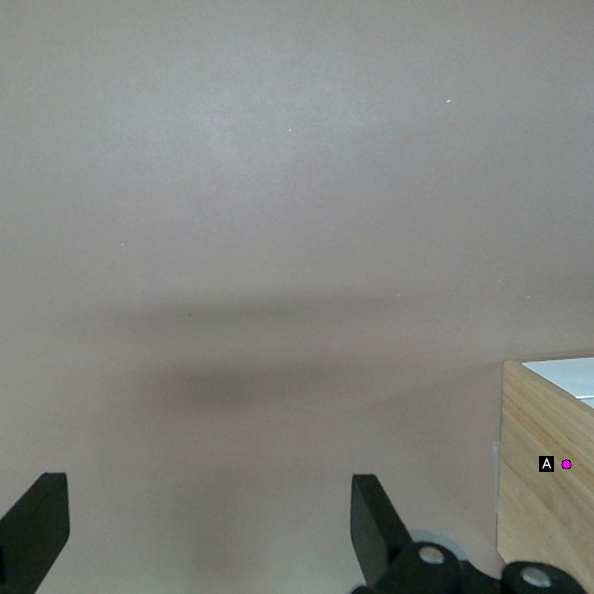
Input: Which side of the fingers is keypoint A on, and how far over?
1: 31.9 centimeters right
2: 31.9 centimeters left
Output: 1
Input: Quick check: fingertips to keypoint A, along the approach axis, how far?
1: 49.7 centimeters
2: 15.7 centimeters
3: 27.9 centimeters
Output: 3
